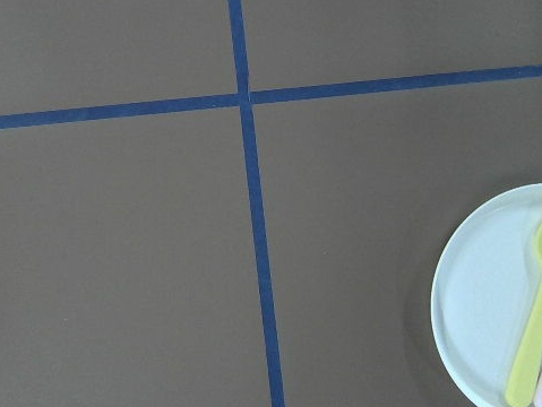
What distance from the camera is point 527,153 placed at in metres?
0.42

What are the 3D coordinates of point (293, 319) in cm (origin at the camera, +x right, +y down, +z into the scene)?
(1.7, 8.8, 40.5)

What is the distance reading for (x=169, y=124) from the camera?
0.40 m

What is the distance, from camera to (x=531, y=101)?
0.42m

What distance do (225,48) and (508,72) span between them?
22.5 centimetres

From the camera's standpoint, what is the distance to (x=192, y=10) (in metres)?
0.40

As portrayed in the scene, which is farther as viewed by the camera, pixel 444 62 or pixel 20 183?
pixel 444 62

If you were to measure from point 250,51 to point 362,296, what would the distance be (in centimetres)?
20.8

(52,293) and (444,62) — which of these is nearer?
(52,293)

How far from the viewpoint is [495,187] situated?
0.42 metres

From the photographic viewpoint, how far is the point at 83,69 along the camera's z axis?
1.281ft

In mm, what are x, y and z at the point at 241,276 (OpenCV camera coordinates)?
(-22, 55, 401)

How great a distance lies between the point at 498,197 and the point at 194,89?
0.25 m

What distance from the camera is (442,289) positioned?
41.0cm

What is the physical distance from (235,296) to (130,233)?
0.09m

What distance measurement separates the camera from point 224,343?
400 mm

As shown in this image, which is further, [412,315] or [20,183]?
[412,315]

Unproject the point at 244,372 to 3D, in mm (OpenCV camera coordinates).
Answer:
(-20, 128, 402)

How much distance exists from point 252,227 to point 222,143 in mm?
69

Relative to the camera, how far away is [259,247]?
1.321ft

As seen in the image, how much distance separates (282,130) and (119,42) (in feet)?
0.46
